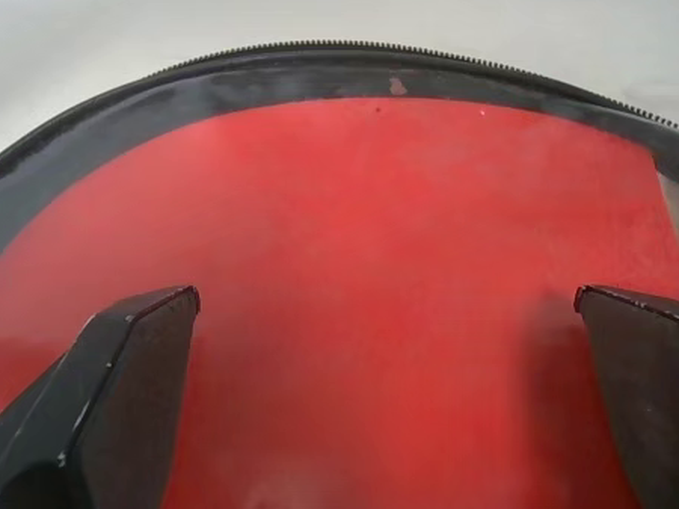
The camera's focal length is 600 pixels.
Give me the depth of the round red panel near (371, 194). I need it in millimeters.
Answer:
about 128 mm
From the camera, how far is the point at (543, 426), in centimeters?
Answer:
about 9.6 cm
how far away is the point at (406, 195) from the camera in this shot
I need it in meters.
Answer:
about 0.127 m
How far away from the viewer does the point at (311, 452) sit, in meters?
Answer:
about 0.094 m
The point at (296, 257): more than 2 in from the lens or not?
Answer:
yep
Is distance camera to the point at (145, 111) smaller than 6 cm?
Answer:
nope
